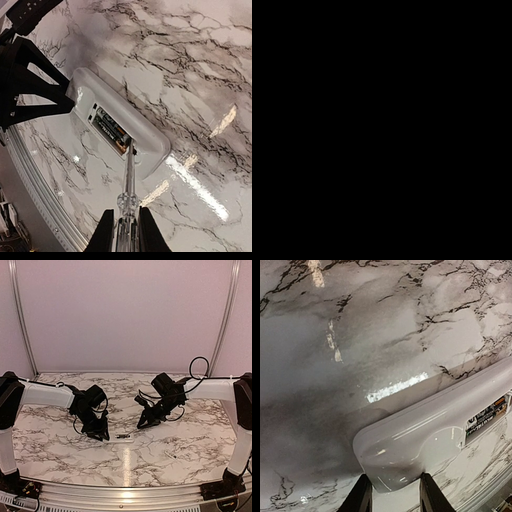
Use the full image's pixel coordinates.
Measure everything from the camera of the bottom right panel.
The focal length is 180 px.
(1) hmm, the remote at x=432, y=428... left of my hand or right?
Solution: Right
